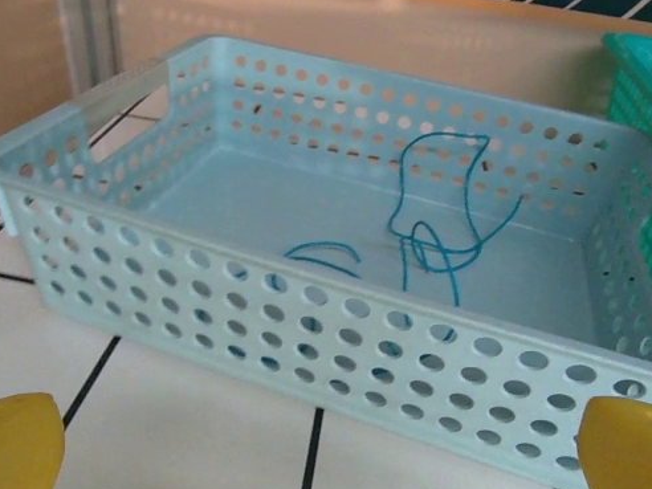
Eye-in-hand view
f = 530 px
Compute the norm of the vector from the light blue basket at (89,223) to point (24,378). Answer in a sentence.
A string stretched from the light blue basket at (89,223) to point (24,378) would measure 3.1 in.
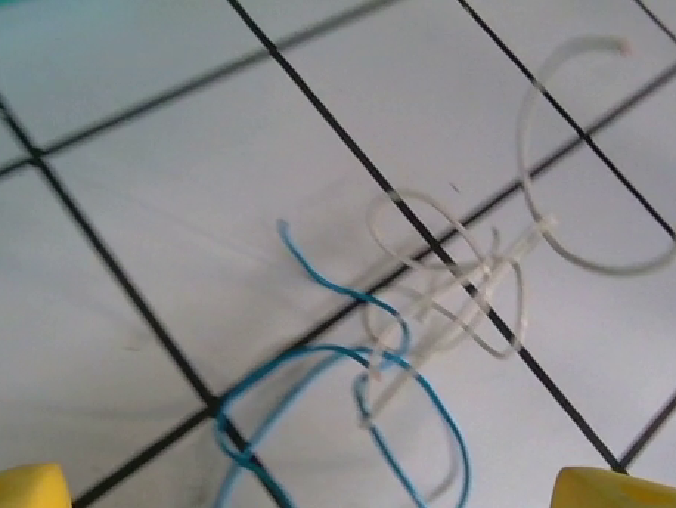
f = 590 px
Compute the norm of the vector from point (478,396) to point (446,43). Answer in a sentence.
A string stretched from point (478,396) to point (446,43) would measure 6.1 in.
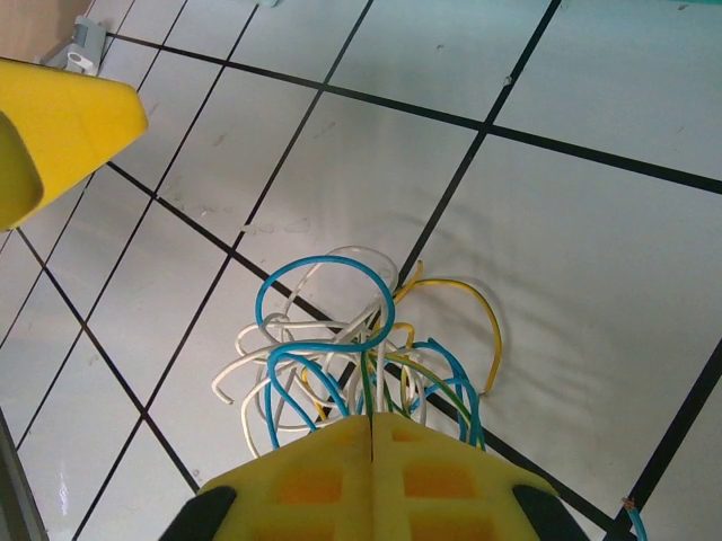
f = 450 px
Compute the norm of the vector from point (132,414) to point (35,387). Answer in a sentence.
A string stretched from point (132,414) to point (35,387) would measure 4.9 in.
